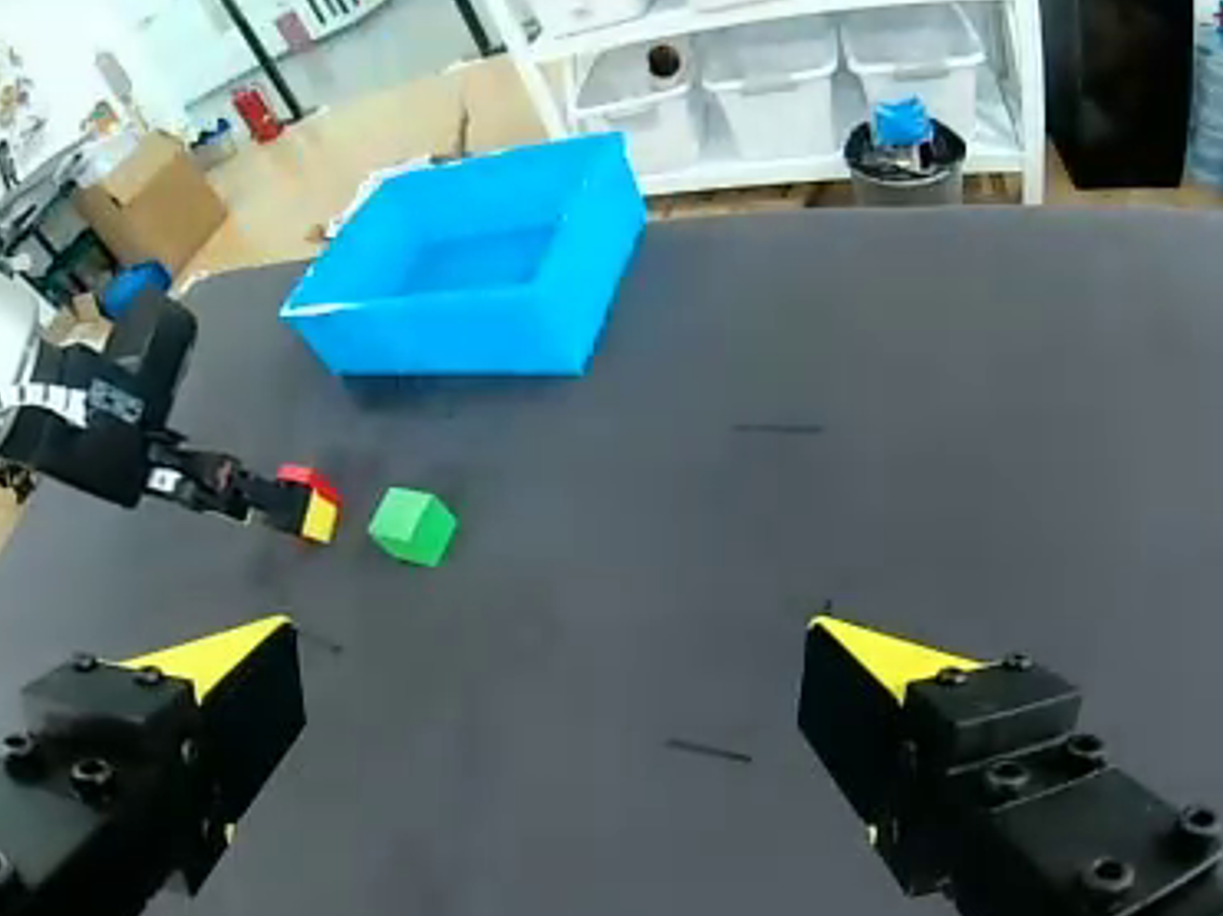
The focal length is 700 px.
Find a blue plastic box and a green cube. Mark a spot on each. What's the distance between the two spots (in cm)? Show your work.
Blue plastic box: pixel (476, 268), depth: about 53.7 cm
Green cube: pixel (410, 525), depth: about 34.5 cm
Offset in the image plane: about 16.4 cm
Depth offset = 53.7 - 34.5 = 19.2 cm
Distance = sqrt(offset in the image plane^2 + depth offset^2) = sqrt(16.4^2 + 19.2^2) = 25.3 cm
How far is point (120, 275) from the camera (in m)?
2.976
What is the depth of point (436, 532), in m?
0.356
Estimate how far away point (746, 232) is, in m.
0.449
